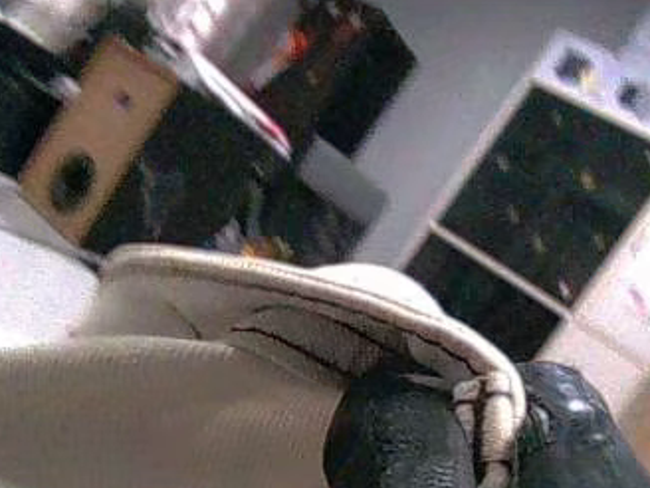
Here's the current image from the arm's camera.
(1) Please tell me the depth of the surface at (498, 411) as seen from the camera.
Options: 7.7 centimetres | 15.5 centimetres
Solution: 7.7 centimetres
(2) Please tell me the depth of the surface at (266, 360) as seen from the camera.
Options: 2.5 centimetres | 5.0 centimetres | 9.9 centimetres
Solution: 9.9 centimetres
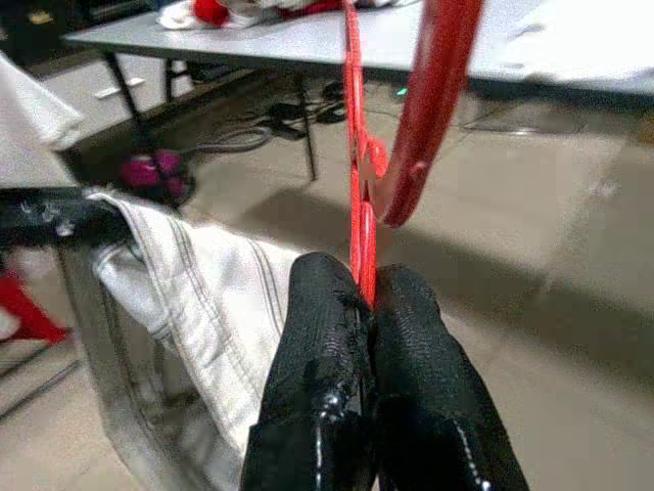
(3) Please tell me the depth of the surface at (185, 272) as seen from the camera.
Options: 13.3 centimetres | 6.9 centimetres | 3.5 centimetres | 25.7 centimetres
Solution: 25.7 centimetres
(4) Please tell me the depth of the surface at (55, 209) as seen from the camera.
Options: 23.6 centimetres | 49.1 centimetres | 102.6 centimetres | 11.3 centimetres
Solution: 23.6 centimetres
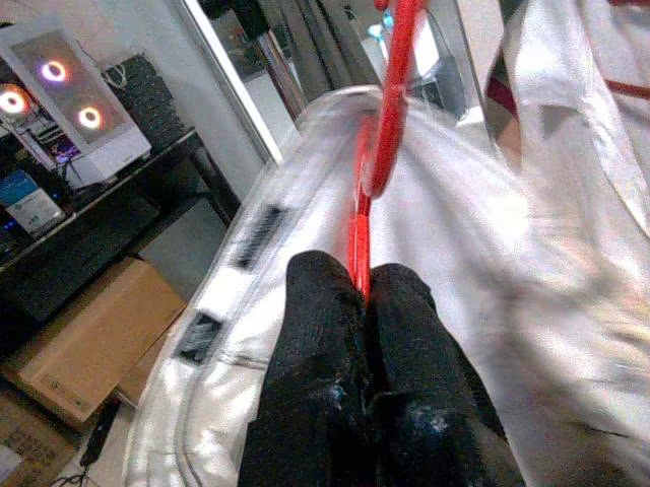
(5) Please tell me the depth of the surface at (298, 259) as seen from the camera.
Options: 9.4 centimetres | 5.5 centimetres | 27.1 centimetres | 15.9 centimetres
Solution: 9.4 centimetres
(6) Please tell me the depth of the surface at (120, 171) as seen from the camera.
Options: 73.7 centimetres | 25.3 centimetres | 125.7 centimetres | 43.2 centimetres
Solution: 125.7 centimetres
